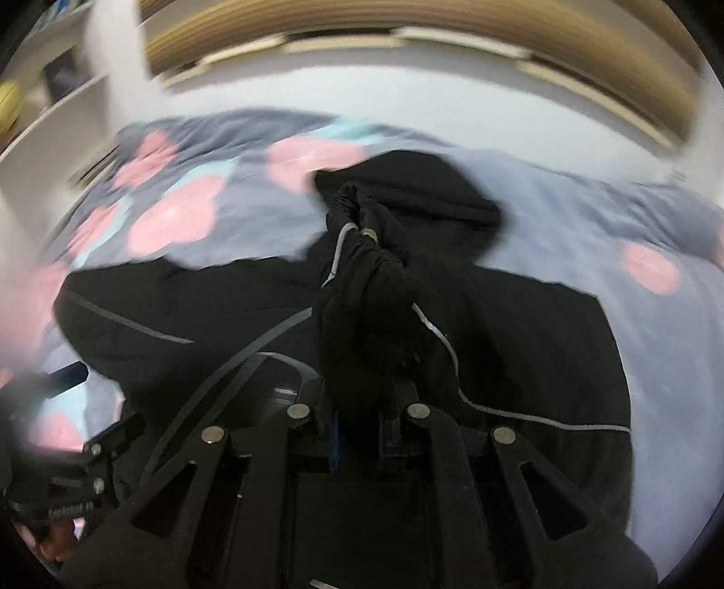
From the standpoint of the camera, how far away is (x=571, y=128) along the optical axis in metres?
0.38

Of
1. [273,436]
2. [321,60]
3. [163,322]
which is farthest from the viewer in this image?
[321,60]

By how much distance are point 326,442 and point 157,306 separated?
1.233ft

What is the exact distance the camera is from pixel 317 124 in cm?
54.3

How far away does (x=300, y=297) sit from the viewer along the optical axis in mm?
324

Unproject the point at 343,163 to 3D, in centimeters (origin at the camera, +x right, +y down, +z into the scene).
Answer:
(-3.4, -24.4, 47.6)

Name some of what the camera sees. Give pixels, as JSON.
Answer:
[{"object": "white shelf", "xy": [54, 113]}, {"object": "jacket", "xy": [520, 344]}]

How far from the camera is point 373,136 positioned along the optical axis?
517mm

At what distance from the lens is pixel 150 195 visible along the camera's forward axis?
0.51 m

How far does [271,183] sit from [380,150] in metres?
0.21

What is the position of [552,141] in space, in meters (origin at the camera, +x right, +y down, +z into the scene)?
(0.410, -0.330, 0.428)

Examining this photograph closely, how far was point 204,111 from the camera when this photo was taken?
1.889 ft

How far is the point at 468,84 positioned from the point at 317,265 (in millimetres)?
466

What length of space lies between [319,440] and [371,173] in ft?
1.30

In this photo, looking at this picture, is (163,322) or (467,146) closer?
(163,322)

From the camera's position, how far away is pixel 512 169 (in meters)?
0.44

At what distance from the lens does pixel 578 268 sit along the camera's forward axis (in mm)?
325

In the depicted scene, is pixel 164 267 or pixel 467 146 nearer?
pixel 164 267
